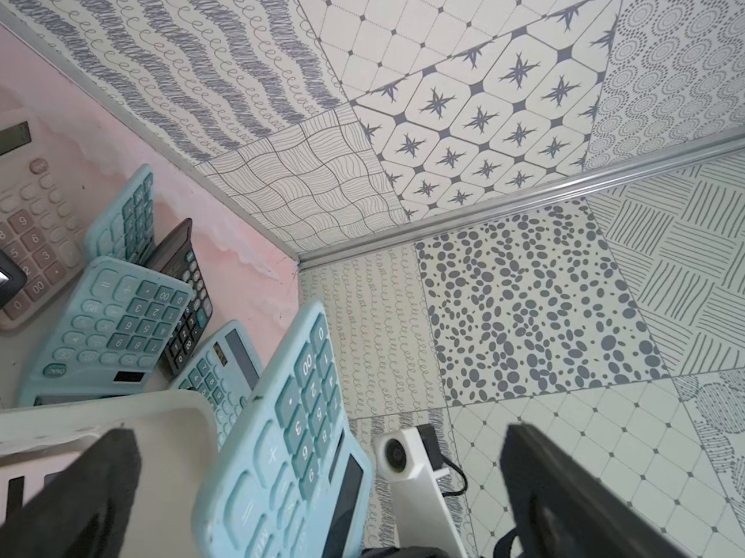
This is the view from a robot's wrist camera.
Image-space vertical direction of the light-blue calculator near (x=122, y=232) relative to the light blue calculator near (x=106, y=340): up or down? up
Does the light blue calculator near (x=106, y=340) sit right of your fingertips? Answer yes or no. no
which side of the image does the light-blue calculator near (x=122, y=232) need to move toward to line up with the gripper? right
